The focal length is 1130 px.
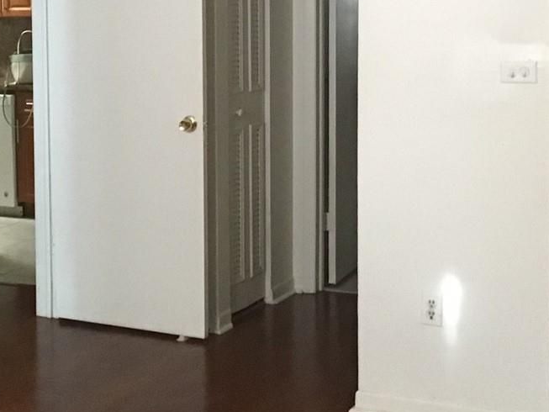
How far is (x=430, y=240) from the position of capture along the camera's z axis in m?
3.86

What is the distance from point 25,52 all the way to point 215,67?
3.22 metres

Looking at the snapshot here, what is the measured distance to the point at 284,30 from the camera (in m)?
5.43

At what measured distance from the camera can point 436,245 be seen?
3.86 metres

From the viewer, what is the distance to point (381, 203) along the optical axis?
3905 mm

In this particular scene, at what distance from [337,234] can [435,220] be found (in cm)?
199

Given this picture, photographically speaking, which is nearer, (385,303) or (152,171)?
(385,303)

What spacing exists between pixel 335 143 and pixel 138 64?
1343 millimetres

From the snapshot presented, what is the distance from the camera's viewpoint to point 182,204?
15.5 ft

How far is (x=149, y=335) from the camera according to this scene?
4.89 metres

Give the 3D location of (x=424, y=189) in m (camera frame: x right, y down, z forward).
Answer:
(0.50, -0.06, 3.84)

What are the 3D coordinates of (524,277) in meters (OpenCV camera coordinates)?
(0.80, 0.22, 3.77)

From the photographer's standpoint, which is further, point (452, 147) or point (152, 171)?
point (152, 171)

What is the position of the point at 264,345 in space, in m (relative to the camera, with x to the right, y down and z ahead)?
(-0.05, 0.58, 4.79)

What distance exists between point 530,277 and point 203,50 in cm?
164

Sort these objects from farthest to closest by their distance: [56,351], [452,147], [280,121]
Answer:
[280,121] > [56,351] > [452,147]

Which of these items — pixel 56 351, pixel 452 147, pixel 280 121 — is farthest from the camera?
pixel 280 121

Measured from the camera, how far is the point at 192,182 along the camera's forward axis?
4696 mm

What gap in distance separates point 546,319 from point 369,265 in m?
0.59

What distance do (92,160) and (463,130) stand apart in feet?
5.85

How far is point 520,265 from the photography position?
3768 millimetres

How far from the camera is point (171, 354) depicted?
464 centimetres

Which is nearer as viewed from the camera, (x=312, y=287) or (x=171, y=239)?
(x=171, y=239)
